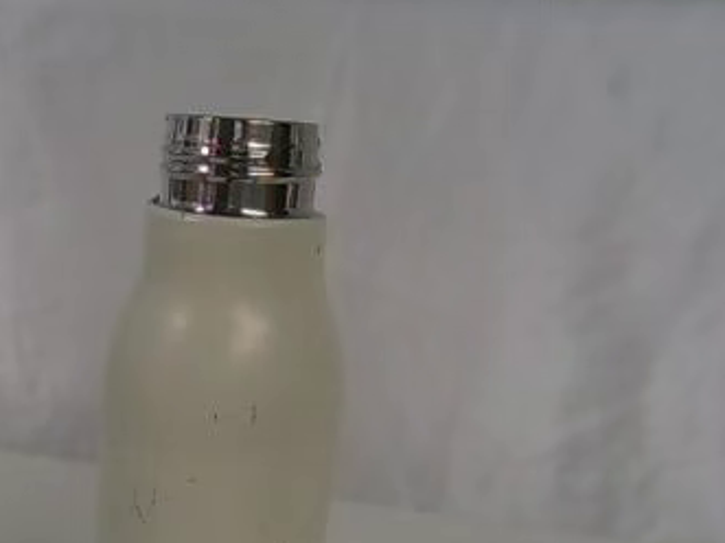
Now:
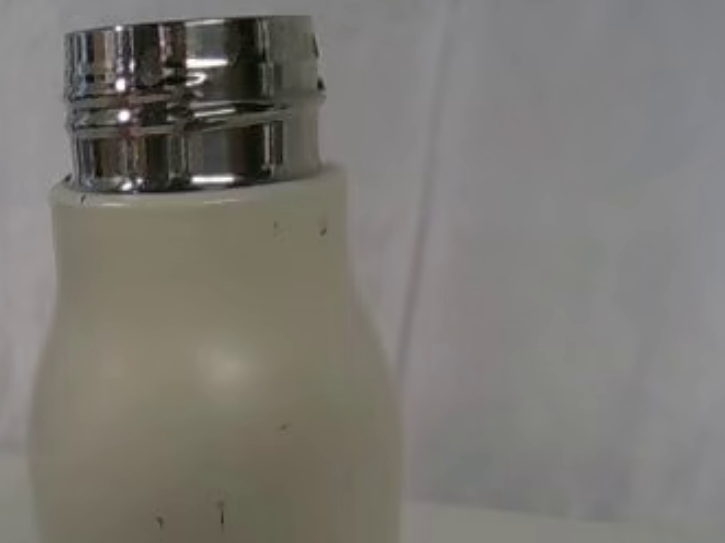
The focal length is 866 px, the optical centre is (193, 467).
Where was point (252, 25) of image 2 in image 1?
[289, 127]
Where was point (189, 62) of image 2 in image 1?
[250, 144]
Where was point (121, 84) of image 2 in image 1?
[205, 150]
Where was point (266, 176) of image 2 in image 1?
[285, 214]
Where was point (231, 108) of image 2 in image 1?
[271, 173]
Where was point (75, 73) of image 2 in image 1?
[176, 138]
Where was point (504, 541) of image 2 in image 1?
[352, 523]
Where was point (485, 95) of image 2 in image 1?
[351, 166]
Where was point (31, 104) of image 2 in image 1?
out of view
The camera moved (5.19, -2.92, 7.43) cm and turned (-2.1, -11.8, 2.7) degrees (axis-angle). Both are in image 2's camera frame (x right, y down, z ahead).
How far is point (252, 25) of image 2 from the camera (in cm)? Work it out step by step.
Match in image 1: (289, 127)
Lens distortion: small
Without the rotation = (289, 127) rotated by (2.1, 11.8, -2.7) degrees = (461, 65)
Disparity in x = 461 - 252 = 209 px
Pixels from centre = 461 - 193 = 268 px
Depth = (focal length * move right - pixels from centre * move ahead) / disparity = (866 * 5.19 - 268 * 7.43) / 209 = (4494.54 - 1991.24) / 209 = 2503.3 / 209 = 12.0 cm
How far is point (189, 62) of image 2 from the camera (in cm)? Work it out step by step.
Match in image 1: (250, 144)
Lens distortion: small
Without the rotation = (250, 144) rotated by (2.1, 11.8, -2.7) degrees = (419, 89)
Disparity in x = 419 - 189 = 230 px
Pixels from centre = 419 - 193 = 226 px
Depth = (focal length * move right - pixels from centre * move ahead) / disparity = (866 * 5.19 - 226 * 7.43) / 230 = (4494.54 - 1679.18) / 230 = 2815.36 / 230 = 12.2 cm
